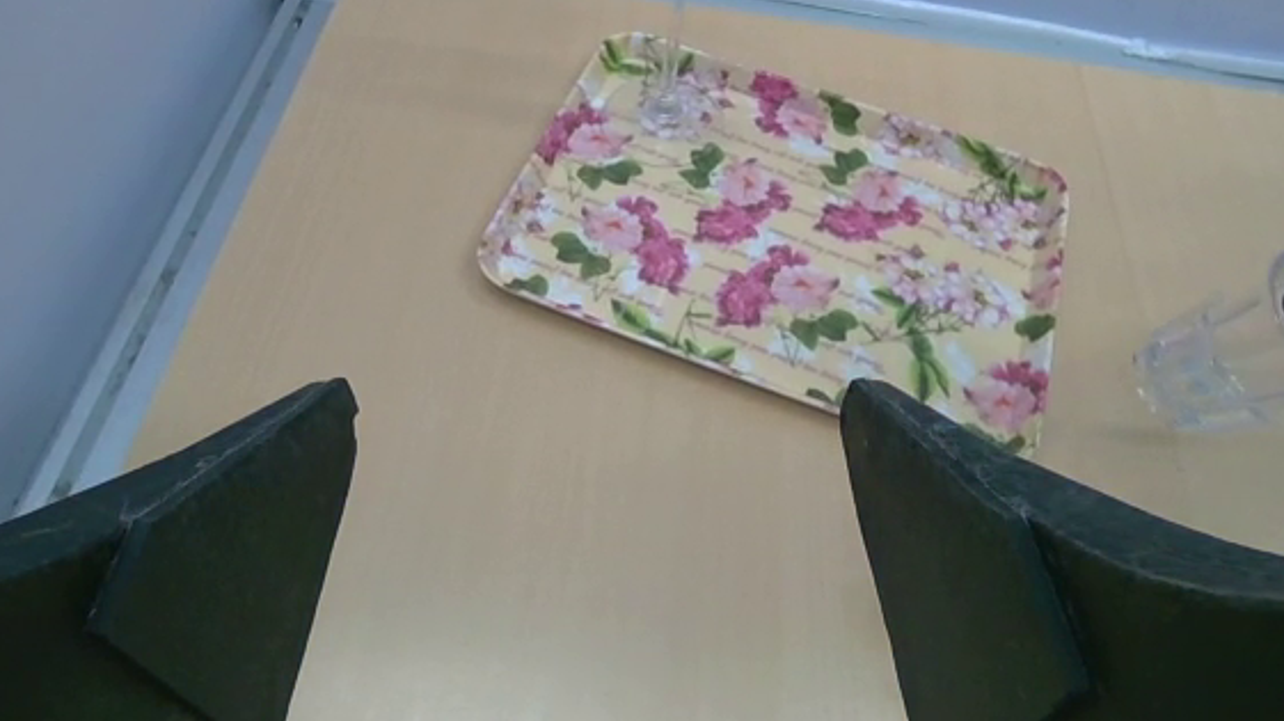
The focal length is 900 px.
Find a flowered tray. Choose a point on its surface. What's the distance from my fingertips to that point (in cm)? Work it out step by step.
Where the fingertips would meet: at (598, 396), depth: about 14.9 cm
Flowered tray: at (818, 246), depth: about 49.7 cm
Forward = object depth - fingertip depth = 49.7 - 14.9 = 34.8 cm
Right of the fingertips: about 10.8 cm
Down from the fingertips: about -4.6 cm
Straight-line distance = sqrt(forward^2 + right^2 + down^2) = sqrt(34.8^2 + 10.8^2 + (-4.6)^2) = 36.7 cm
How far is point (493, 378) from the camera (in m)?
0.440
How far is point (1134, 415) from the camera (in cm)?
46.0
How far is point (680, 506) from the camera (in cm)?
41.2
